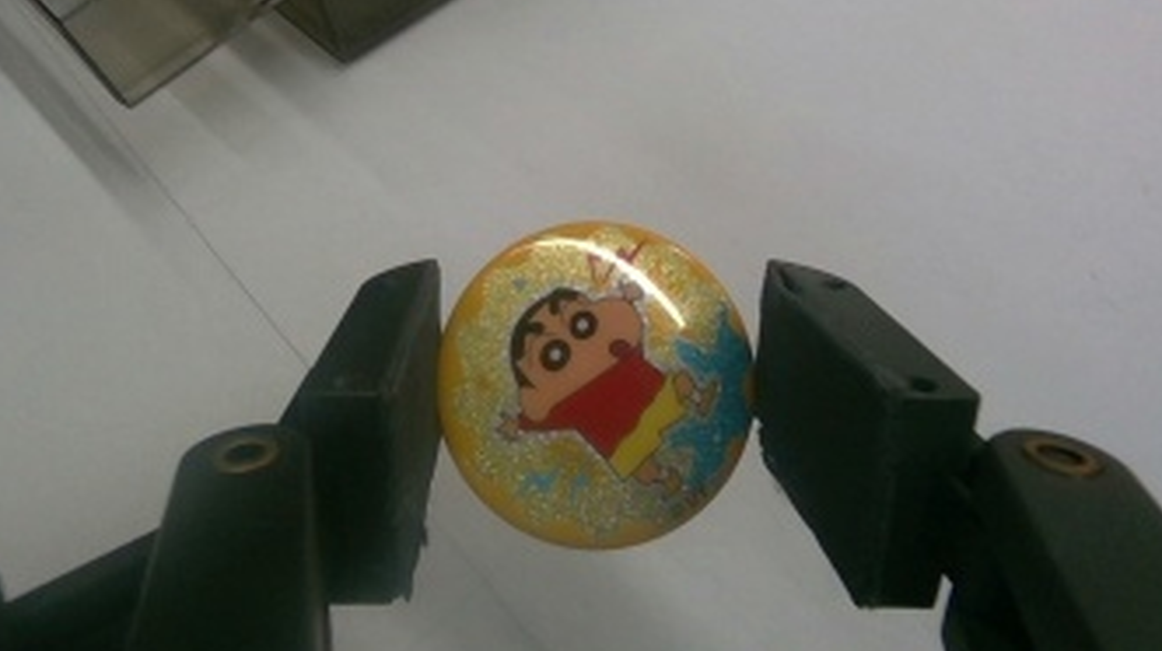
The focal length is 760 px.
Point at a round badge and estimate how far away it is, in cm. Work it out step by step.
Location: (593, 365)
Edge pixels: (595, 225), (595, 547)
Apparent span = 547 - 225 = 322 px
Real span ≈ 3.7 cm
Distance from the camera = focal length · real span / apparent span = 760 · 3.7 / 322 = 8.7 cm
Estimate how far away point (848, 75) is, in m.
0.251
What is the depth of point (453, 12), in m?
0.278
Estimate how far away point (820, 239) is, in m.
0.217
